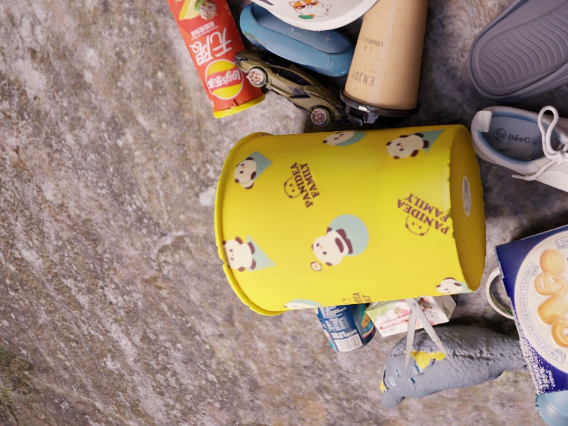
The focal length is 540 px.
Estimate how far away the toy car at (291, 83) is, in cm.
65.4
